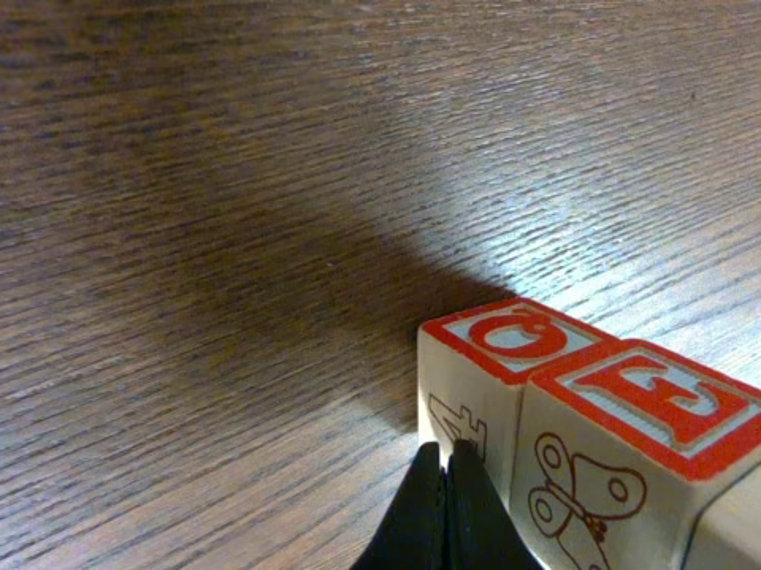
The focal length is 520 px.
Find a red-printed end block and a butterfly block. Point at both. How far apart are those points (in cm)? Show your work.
Red-printed end block: pixel (688, 414), depth ≈ 7.3 cm
Butterfly block: pixel (646, 429), depth ≈ 7.0 cm
Offset in the image plane ≈ 0.8 cm
Depth offset = 7.3 − 7.0 = 0.3 cm
Distance = √(offset in the image plane² + depth offset²) = √(0.8² + 0.3²) = 0.9 cm
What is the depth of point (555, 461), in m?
0.079
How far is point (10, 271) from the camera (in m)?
0.070
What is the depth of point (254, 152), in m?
0.082
